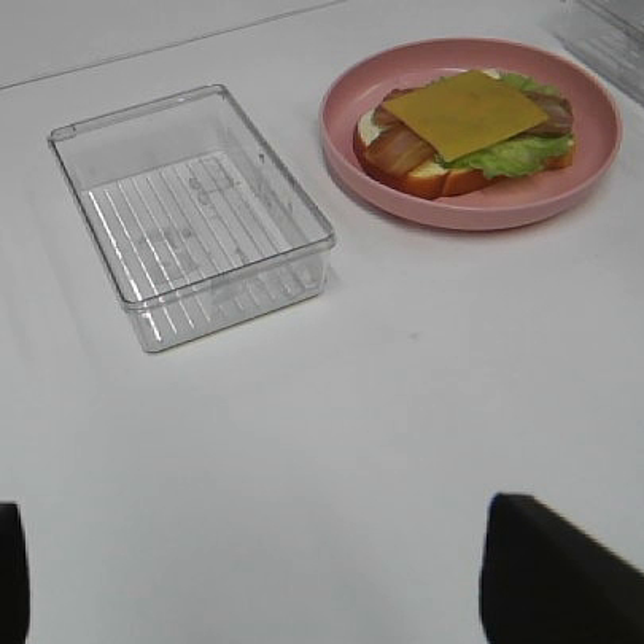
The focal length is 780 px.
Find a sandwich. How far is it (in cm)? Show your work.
Location: (474, 128)
Edge pixels: (358, 160), (569, 105)
Apparent size = √((569 − 358)² + (160 − 105)²) = 218 px
Physical size ≈ 15.3 cm
Depth = focal length × physical size / apparent size = 780 × 15.3 / 218 = 54.7 cm
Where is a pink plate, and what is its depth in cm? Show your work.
Location: (525, 199)
Edge pixels: (322, 134), (620, 134)
Apparent size = 620 − 322 = 298 px
Physical size ≈ 20.3 cm
Depth = focal length × physical size / apparent size = 780 × 20.3 / 298 = 53.1 cm
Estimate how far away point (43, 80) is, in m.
0.679
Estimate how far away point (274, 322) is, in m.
0.484
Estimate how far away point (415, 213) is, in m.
0.521
